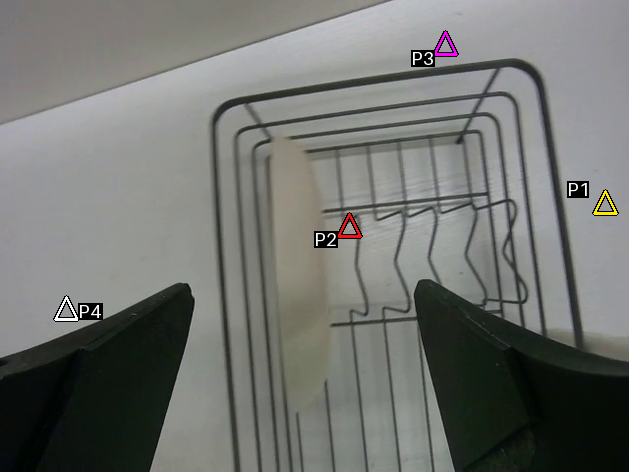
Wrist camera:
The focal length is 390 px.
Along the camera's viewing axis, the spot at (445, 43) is 39 cm out.
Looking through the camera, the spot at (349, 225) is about 39 cm away.
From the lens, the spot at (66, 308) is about 43 cm away.
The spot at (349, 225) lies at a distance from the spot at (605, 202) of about 24 cm.
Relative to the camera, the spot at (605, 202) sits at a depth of 36 cm.
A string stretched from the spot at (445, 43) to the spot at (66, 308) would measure 49 cm.
